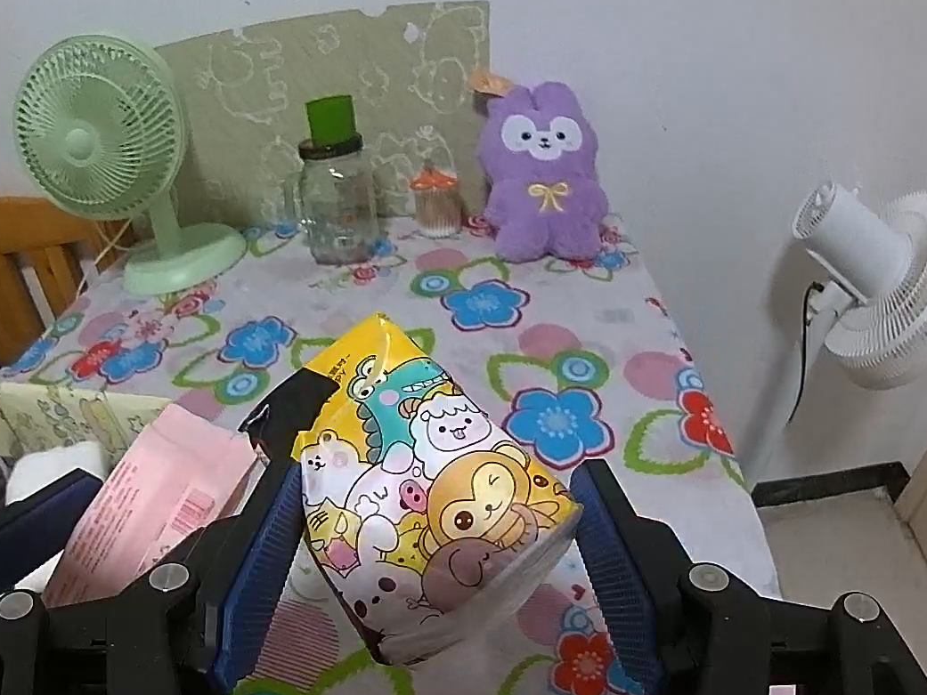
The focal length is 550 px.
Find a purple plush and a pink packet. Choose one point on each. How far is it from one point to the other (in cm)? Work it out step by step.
Purple plush: pixel (539, 140), depth ≈ 57.2 cm
Pink packet: pixel (182, 469), depth ≈ 13.3 cm
Offset across the image ≈ 30.5 cm
Depth offset = 57.2 − 13.3 = 43.9 cm
Total distance = √(offset across the image² + depth offset²) = √(30.5² + 43.9²) = 53.5 cm
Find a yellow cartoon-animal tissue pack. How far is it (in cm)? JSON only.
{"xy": [435, 526], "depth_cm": 10.2}
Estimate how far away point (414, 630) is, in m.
0.095
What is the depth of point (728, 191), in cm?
67.7
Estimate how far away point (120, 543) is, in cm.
12.0
